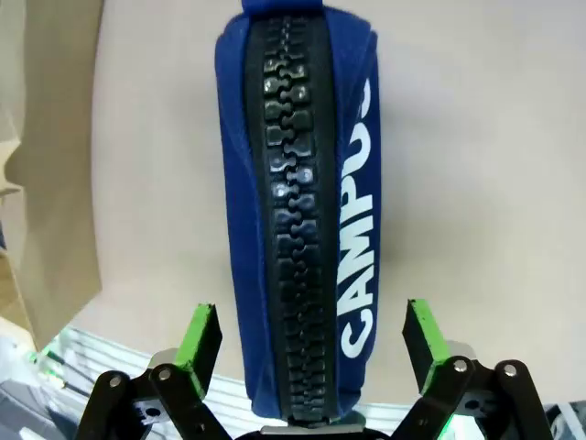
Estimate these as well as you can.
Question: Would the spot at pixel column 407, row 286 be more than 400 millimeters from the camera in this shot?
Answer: No

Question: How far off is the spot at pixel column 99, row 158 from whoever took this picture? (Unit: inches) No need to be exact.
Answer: Roughly 8 inches

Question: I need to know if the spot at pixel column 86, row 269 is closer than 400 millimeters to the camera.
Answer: Yes

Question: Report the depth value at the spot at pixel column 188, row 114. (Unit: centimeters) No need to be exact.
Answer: Roughly 18 centimeters

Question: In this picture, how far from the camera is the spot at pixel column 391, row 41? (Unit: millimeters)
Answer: Roughly 155 millimeters

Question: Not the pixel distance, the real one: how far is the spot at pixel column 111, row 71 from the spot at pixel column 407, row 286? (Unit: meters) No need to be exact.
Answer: Roughly 0.24 meters

